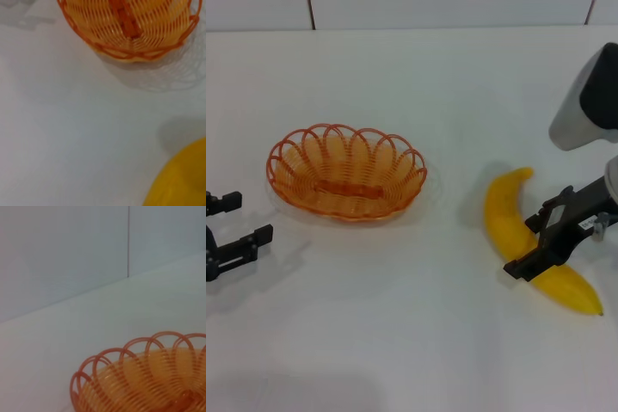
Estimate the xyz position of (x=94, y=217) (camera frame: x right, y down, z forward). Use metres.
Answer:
(-0.015, -0.155, 0.590)

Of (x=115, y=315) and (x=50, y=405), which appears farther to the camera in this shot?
(x=115, y=315)

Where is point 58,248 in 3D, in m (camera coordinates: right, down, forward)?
(-0.070, -0.095, 0.550)

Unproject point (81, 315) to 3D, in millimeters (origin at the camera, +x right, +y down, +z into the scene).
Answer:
(-33, 11, 534)

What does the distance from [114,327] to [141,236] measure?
283 mm

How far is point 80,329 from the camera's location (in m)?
0.488

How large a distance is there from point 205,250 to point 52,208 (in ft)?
1.795

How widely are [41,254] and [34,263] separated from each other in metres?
0.017

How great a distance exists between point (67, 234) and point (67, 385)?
275 millimetres

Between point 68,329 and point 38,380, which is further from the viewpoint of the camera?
point 68,329

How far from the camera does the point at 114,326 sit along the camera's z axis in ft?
1.623

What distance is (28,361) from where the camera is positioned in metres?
0.411

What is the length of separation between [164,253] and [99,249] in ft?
0.733

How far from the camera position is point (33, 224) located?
50.2 cm

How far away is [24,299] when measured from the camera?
53.0cm

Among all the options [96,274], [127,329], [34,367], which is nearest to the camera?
[34,367]

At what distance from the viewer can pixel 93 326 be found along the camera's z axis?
0.496 meters

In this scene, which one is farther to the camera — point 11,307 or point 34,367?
point 11,307

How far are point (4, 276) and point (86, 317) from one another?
0.433 ft

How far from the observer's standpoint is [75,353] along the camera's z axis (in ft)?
1.399

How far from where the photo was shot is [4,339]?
0.464m

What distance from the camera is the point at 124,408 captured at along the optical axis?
0.302m

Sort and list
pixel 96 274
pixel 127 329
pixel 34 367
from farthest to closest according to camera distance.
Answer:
pixel 96 274 > pixel 127 329 > pixel 34 367
